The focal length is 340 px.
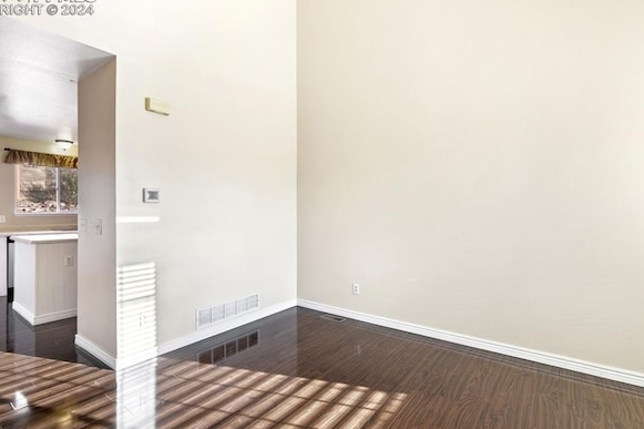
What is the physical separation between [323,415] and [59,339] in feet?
9.19

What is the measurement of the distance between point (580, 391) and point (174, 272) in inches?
134

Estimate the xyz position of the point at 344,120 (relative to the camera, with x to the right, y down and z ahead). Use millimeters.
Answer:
(262, -1144, 4121)

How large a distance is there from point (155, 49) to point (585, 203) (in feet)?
12.6

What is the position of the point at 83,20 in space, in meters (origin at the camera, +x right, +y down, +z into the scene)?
(-1.75, -1.42, 2.42)

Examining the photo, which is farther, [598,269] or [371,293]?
[371,293]

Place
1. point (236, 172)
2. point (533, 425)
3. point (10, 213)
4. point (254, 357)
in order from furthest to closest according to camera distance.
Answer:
point (10, 213)
point (236, 172)
point (254, 357)
point (533, 425)

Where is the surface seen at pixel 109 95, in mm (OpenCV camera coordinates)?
(-1748, -973, 2728)

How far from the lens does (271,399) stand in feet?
7.69

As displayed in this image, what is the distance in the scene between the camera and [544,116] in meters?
2.95

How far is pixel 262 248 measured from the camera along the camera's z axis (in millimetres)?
4092

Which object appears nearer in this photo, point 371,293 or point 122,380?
point 122,380

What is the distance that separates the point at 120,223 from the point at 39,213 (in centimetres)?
452

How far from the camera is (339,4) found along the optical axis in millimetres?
4123

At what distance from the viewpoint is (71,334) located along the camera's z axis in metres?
3.41

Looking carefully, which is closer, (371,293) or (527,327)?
(527,327)

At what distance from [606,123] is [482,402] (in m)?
2.34

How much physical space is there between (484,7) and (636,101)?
4.90ft

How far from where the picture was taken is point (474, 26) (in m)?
3.26

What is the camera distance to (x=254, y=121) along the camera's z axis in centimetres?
393

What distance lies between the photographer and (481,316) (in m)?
3.29

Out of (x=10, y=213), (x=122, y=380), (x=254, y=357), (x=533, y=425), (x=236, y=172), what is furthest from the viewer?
(x=10, y=213)

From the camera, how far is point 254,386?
8.26ft
